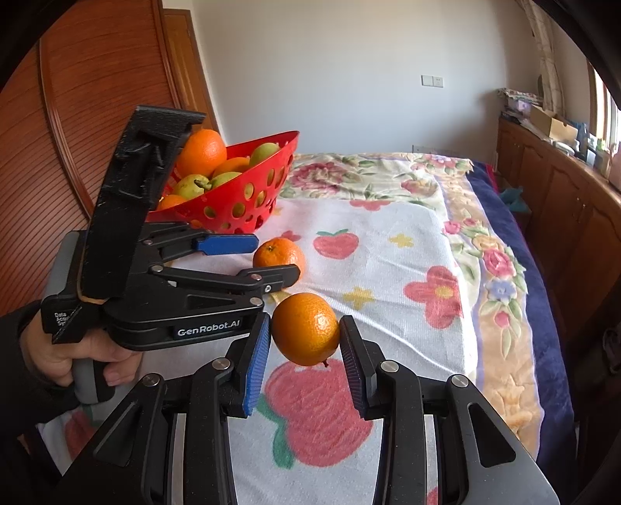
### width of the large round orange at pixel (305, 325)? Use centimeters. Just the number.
3.2

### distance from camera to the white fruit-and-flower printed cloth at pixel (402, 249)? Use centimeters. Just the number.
22.9

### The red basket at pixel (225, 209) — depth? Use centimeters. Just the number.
21.3

